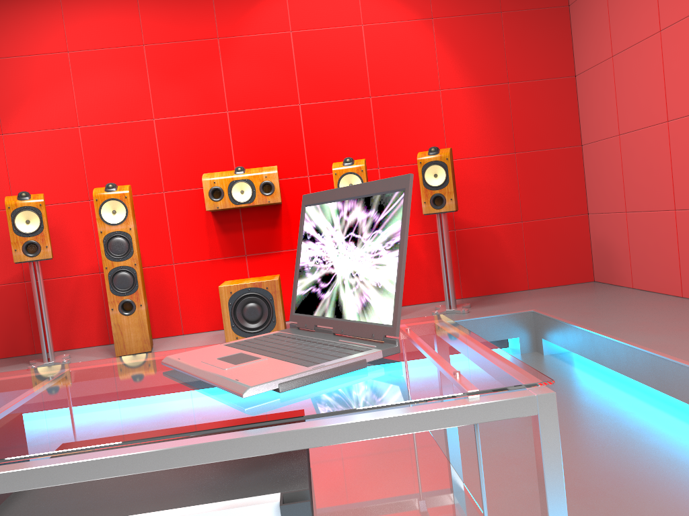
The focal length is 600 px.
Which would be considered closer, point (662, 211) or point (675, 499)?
point (675, 499)

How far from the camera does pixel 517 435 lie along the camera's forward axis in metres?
2.34

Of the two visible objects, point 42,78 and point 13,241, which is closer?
point 13,241

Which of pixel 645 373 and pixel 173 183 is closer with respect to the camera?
pixel 645 373

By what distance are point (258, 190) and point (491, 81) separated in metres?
1.84

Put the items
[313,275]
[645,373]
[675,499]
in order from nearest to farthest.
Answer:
[313,275] → [675,499] → [645,373]

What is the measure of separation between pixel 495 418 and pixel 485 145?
149 inches

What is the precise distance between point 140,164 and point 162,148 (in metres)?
0.19

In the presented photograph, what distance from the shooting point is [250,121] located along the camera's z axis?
4124mm

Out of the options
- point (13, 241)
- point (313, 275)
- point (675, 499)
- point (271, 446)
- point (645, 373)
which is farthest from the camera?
point (13, 241)

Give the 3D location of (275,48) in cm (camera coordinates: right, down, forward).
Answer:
(-48, -144, 411)

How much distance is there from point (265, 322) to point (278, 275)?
362 mm

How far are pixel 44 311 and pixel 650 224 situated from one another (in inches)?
146

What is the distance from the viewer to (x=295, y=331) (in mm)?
1160

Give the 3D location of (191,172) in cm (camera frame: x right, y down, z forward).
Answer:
(-105, -59, 411)

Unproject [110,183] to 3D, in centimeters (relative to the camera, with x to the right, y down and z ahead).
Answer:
(-139, -44, 356)

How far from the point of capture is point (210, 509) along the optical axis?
75cm

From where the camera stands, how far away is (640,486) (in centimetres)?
183

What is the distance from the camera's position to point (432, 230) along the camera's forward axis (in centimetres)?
427

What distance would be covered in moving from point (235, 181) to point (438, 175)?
4.32 ft

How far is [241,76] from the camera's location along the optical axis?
4104mm

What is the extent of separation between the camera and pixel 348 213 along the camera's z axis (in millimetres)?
1089

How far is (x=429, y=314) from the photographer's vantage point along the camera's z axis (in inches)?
151
